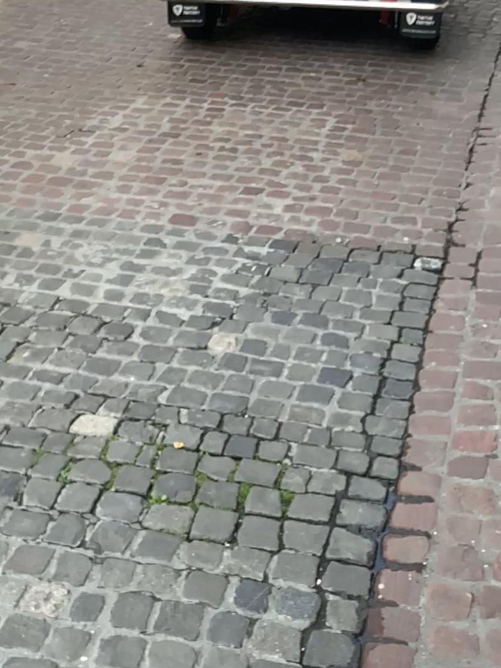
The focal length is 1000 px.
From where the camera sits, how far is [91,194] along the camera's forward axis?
4.00m

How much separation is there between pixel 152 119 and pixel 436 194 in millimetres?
1467

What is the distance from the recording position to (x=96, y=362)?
286 cm

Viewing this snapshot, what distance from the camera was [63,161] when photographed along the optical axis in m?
4.33

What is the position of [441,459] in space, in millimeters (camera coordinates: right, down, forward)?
(471, 312, 2476)

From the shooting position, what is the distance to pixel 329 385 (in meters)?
2.80

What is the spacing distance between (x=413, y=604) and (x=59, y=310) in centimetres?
157

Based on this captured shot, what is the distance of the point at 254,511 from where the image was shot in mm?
2297

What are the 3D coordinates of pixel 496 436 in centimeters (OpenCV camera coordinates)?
(62, 26, 255)

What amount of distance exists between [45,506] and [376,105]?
3381 millimetres

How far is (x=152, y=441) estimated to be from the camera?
8.28ft

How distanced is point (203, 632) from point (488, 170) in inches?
115

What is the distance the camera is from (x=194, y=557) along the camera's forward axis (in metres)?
2.14

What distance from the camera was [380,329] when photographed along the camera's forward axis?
3.10 meters

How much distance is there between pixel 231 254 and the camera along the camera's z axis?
140 inches

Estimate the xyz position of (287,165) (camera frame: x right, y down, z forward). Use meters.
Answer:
(0.15, -0.71, 4.31)
